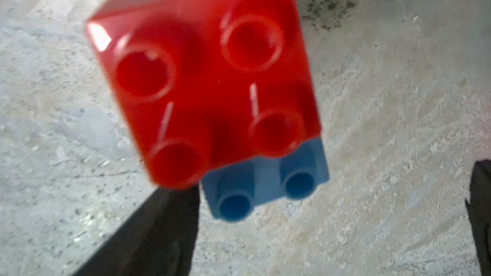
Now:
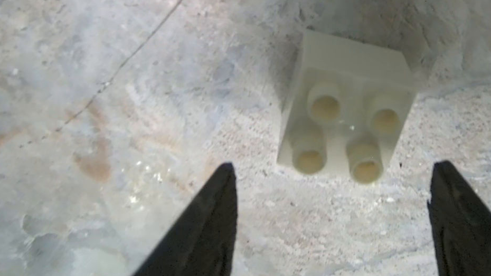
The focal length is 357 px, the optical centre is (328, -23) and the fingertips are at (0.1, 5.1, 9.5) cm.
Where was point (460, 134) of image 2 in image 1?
[41, 82]
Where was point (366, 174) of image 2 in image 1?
out of view
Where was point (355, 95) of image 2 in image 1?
out of view
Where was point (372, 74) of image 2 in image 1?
out of view
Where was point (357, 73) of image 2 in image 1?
out of view
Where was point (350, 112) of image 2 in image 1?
out of view
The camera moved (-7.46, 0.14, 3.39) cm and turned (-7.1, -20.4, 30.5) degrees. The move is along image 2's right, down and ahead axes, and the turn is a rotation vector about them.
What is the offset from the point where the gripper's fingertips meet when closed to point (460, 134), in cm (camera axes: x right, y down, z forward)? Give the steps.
Match in image 1: (41, 82)
Lens distortion: small
With the camera's turn undone = (41, 82) rotated by (7.1, 20.4, -30.5) degrees = (272, 101)
Shift in x = 272 - 460 = -188 px
Pixels from centre = 272 - 328 = -56 px
Depth = (focal length * move right - pixels from centre * move ahead) / shift = (357 * (-7.46) - (-56) * 3.39) / (-188) = (-2663.22 - (-189.84)) / (-188) = -2473.38 / (-188) = 13.2 cm
Right of the camera ~ 4.8 cm
Down from the camera ~ 5.4 cm
Offset = (right, down, depth) - fingertips = (4.8, 5.4, 13.2) - (0.1, 5.1, 9.5) = (4.7, 0.3, 3.7) cm
Is that point where the fingertips would close? no
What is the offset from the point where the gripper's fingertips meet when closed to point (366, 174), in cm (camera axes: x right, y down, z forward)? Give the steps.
Match in image 1: out of view, so can't triangulate
Depth by eye ~ 10.1 cm
Right of the camera ~ 1.1 cm
Down from the camera ~ 5.2 cm
Offset = (right, down, depth) - fingertips = (1.1, 5.2, 10.1) - (0.1, 5.1, 9.5) = (1.0, 0.1, 0.6) cm
Is that point where the fingertips would close? yes
